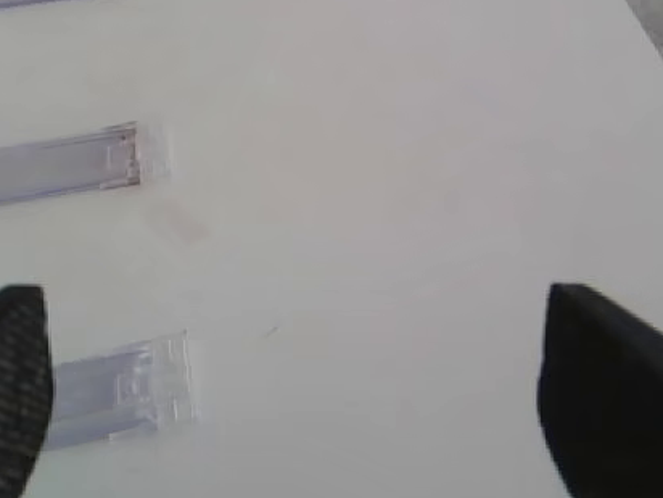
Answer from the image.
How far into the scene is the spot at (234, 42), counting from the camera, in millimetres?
444 millimetres
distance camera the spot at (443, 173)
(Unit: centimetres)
39.5 centimetres
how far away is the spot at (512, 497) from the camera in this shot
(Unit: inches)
12.5 inches
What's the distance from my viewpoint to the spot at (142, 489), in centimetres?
31.8 centimetres
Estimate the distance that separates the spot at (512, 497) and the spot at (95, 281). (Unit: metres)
0.201 metres
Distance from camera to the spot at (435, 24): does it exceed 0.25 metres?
Yep
